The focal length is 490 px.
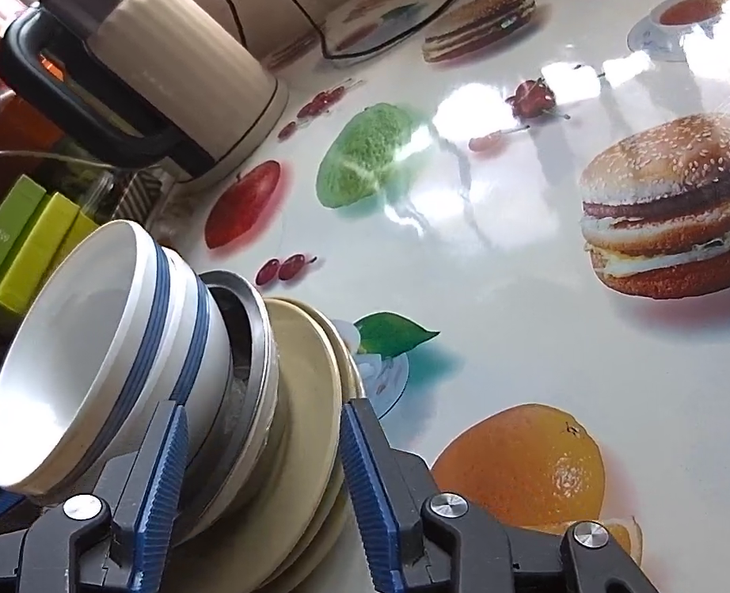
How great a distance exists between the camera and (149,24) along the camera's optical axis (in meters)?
0.322

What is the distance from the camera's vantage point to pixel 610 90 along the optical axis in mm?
203

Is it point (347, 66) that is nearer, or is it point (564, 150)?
point (564, 150)

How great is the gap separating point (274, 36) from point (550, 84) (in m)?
0.434

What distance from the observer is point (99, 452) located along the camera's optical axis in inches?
4.73

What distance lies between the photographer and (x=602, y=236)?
6.83 inches

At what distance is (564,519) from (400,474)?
0.077 meters

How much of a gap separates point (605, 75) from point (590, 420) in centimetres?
17.0

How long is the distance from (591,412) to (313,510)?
96 mm

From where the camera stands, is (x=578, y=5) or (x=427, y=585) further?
(x=578, y=5)

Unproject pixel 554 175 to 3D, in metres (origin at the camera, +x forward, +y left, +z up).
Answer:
(0.202, -0.087, 0.052)

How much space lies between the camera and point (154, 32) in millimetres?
327

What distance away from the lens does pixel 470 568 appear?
0.222 feet

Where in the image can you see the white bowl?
(94, 364)

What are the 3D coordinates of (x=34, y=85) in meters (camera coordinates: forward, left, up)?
(0.266, 0.230, 0.156)

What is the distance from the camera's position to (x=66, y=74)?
30.7cm

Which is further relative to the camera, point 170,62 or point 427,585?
point 170,62

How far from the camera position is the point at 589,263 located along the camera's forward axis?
0.172 meters
